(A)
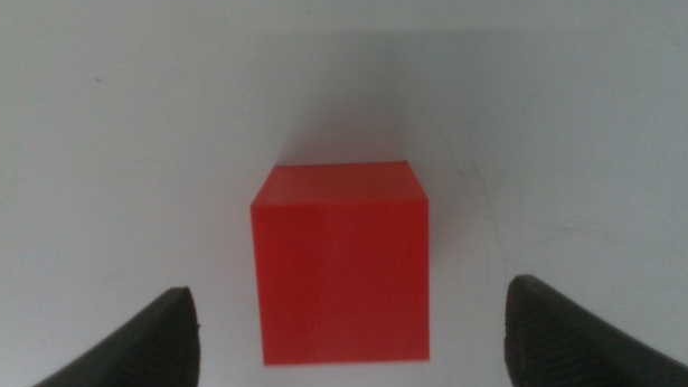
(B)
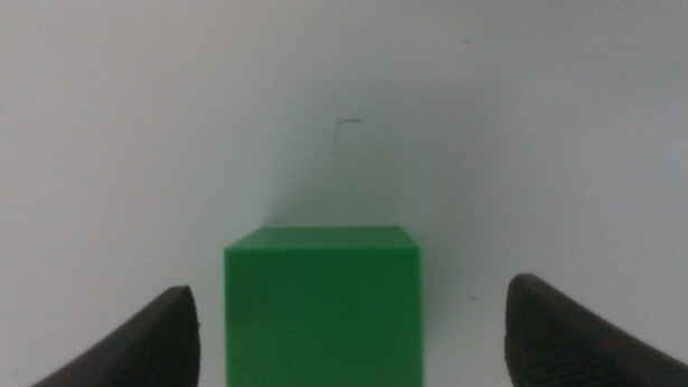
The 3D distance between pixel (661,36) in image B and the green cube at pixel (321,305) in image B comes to 15 cm.
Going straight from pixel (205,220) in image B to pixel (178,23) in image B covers 7 cm.
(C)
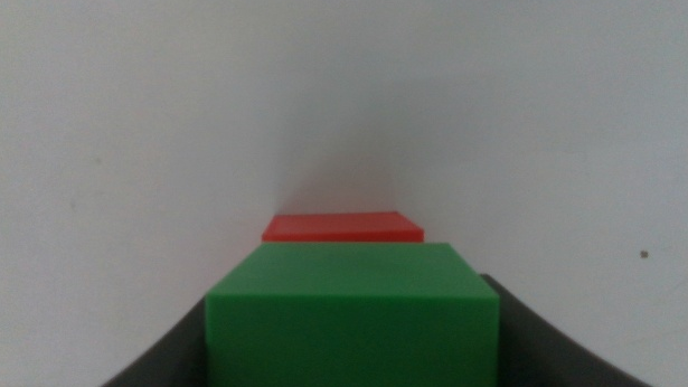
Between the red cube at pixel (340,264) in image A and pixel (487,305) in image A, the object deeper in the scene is pixel (487,305) in image A.
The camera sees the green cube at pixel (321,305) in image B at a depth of 14 cm.
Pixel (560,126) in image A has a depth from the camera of 18 cm.
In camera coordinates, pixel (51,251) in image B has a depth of 18 cm.
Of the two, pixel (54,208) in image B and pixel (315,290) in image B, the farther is pixel (54,208) in image B.
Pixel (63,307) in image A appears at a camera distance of 20 cm.
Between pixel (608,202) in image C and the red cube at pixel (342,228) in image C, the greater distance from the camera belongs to pixel (608,202) in image C.
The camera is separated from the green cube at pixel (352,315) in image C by 9 cm.
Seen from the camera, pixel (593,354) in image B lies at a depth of 8 cm.
